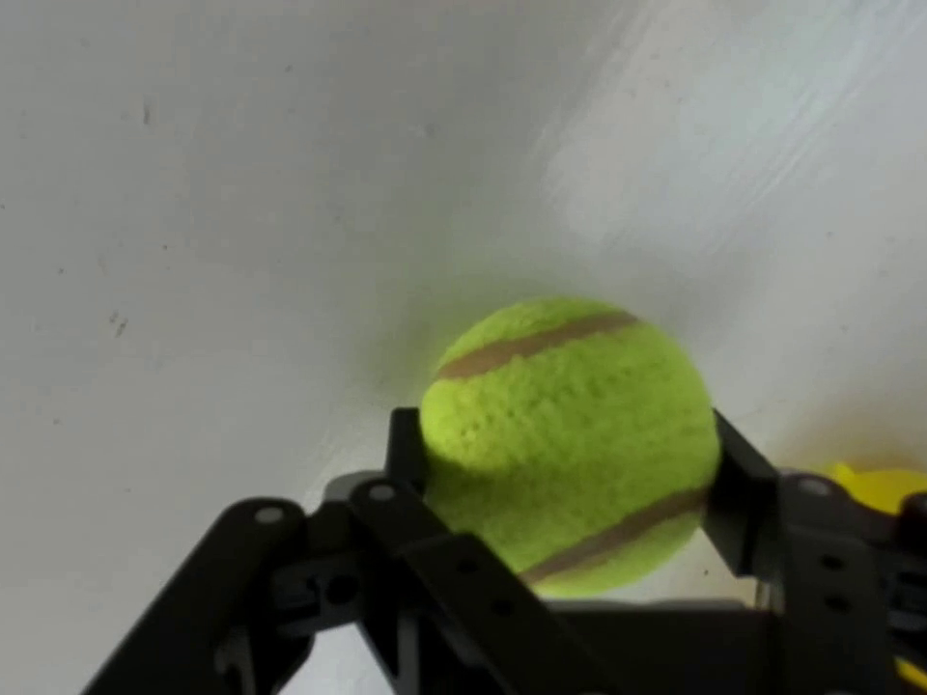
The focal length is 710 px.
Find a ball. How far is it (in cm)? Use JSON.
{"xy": [567, 445], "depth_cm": 13.1}
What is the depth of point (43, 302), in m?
0.175
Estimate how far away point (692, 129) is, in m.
0.163
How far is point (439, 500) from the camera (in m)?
0.139
